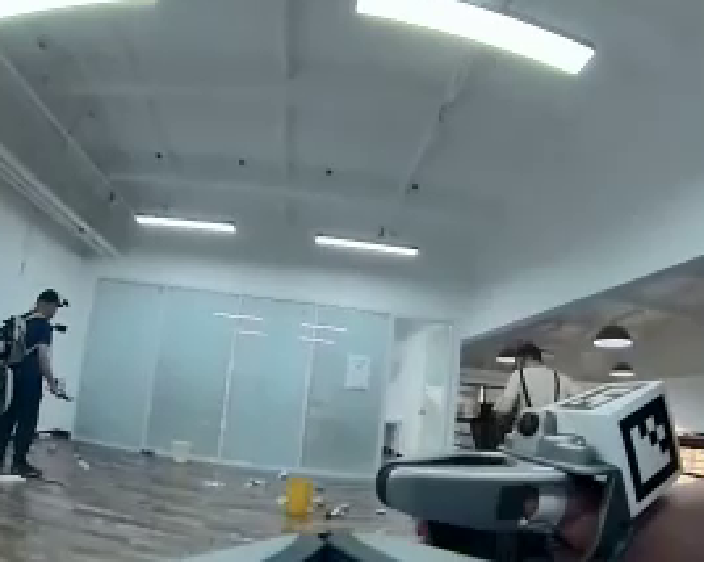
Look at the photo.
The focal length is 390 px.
Operator: What is the distance between the camera and the surface at (395,9)?
Robot: Close to 1.77m.
Operator: Estimate the camera's range to the surface at (321,77).
Robot: It's about 3.52m away.
Operator: nearer the camera? the surface at (597,292) or the surface at (361,137)
Robot: The surface at (597,292) is the nearer one.
Operator: Let me know the depth of the surface at (484,137).
Robot: Depth: 4.07m.
Operator: What's the distance to the surface at (190,479) from the camera position?
Robot: Somewhere near 3.75m.
Operator: How much distance lies between the surface at (524,313) and the surface at (190,479), point to point?
Robot: I'd say 4.21m.
Operator: Does the surface at (524,313) sit beyond the 8m mark from the camera?
Robot: no
Operator: dist the surface at (484,137) to the surface at (395,9)?
Robot: Around 2.59m.
